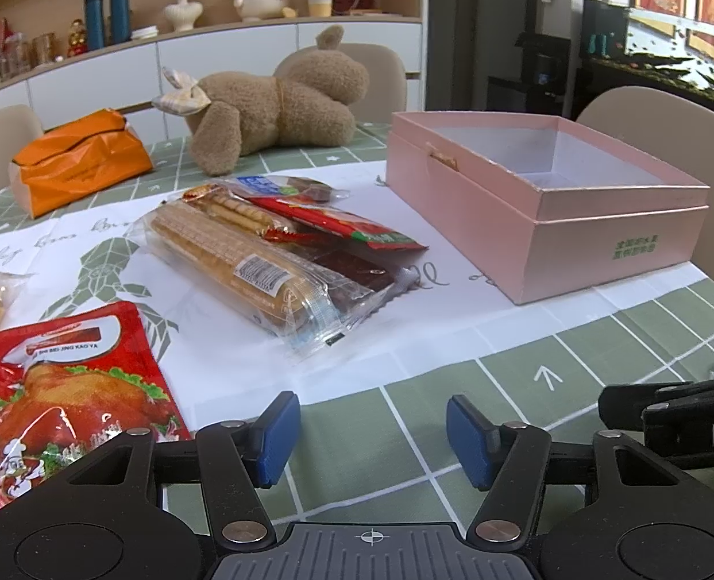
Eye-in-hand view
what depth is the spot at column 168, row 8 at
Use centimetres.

106.5 cm

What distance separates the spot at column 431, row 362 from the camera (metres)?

0.193 m

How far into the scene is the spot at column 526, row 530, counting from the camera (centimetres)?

5.8 cm

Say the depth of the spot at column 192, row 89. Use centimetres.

41.7 cm

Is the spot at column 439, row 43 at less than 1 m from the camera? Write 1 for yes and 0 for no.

0

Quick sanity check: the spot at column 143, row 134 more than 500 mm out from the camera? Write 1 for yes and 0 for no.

1

